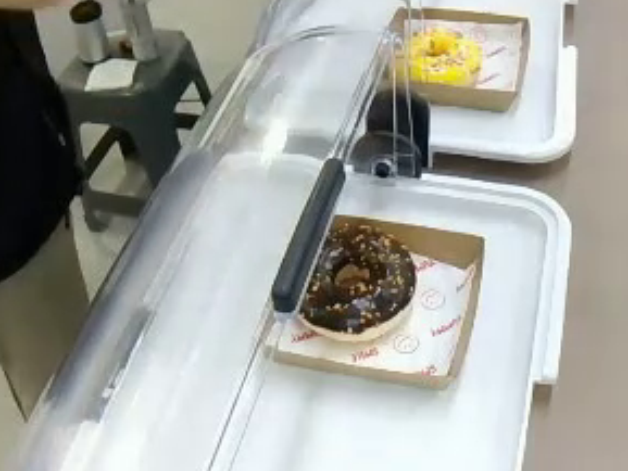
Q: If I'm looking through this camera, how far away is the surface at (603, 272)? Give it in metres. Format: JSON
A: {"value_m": 0.59}
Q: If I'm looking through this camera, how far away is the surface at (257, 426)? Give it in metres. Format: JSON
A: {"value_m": 0.52}
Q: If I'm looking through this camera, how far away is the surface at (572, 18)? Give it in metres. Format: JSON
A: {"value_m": 0.83}
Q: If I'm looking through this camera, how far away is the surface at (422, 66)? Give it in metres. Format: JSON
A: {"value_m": 0.73}
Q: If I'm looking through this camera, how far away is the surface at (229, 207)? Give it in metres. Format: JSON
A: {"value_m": 0.42}
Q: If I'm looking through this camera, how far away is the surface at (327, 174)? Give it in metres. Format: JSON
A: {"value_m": 0.39}
